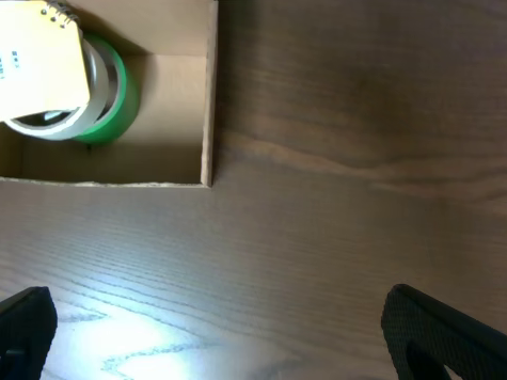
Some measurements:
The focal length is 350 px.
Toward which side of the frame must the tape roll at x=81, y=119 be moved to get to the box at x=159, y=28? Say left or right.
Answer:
right
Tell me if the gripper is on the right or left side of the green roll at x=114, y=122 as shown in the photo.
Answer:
right
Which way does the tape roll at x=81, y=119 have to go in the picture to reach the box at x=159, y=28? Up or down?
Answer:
up
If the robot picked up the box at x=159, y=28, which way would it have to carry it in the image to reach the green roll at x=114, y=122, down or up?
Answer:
down
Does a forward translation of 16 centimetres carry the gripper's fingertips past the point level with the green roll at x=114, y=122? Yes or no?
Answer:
no
